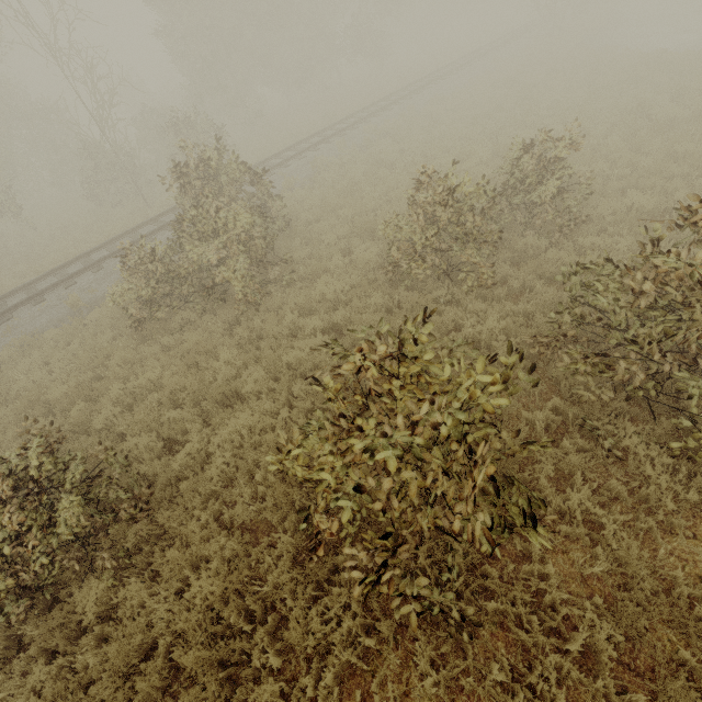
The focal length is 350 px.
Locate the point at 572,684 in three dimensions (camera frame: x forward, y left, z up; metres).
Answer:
(3.46, -2.18, -3.29)

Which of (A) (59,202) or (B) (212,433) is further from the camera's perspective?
(A) (59,202)

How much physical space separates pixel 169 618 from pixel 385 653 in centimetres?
275

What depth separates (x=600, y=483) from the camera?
190 inches

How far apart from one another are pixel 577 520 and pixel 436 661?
241 cm

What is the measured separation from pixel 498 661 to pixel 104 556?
529 cm

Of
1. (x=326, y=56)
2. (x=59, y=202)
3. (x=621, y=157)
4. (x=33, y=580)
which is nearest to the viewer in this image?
(x=33, y=580)

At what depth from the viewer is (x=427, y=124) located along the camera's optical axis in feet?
53.6

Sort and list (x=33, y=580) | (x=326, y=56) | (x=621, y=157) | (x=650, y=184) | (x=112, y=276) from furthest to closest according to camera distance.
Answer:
1. (x=326, y=56)
2. (x=112, y=276)
3. (x=621, y=157)
4. (x=650, y=184)
5. (x=33, y=580)

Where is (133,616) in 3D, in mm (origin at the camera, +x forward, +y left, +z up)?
(4957, 3075, -3757)

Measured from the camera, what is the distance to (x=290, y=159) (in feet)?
55.8

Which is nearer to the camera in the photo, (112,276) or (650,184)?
(650,184)

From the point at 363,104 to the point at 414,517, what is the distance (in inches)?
1102

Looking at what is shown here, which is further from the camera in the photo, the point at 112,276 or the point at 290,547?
the point at 112,276

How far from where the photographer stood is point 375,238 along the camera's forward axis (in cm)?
1055

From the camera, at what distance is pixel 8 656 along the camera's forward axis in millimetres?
4887

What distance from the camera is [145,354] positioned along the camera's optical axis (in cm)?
886

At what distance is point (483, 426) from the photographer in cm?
306

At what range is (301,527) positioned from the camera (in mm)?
3730

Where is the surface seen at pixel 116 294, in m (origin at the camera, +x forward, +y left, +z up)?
(8.87, 5.92, 1.43)

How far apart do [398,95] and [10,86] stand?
2298 cm
